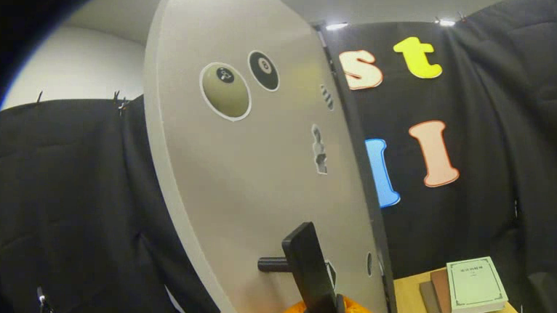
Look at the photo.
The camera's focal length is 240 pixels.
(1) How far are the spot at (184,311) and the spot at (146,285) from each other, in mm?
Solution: About 237 mm.
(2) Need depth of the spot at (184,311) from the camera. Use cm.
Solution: About 83.5 cm from the camera.
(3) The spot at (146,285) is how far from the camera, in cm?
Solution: Its depth is about 83.2 cm.
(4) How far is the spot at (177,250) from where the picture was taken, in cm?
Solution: Somewhere near 89.8 cm.
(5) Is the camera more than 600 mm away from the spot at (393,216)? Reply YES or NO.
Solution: YES
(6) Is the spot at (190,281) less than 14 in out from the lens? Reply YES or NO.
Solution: NO
